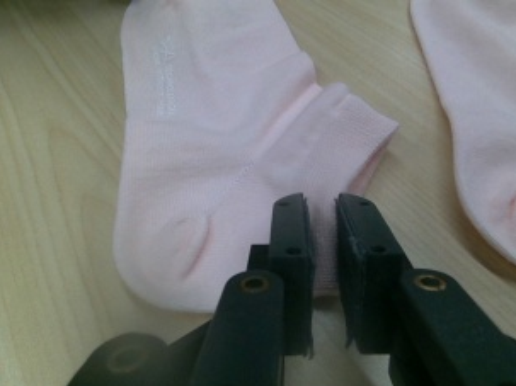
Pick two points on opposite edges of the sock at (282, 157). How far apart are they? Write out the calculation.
Real size: about 8.7 cm
Endpoints: (124, 152), (377, 160)
Size in pixels = sqrt((377 - 124)^2 + (160 - 152)^2) = 253 px
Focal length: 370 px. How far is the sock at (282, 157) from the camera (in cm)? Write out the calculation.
Depth = focal length * real size / size in pixels = 370 * 8.7 / 253 = 12.7 cm
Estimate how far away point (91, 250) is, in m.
0.12
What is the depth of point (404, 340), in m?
0.07
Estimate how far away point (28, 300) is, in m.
0.11
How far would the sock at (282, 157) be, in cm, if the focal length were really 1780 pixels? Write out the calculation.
Depth = focal length * real size / size in pixels = 1780 * 8.7 / 253 = 61.2 cm
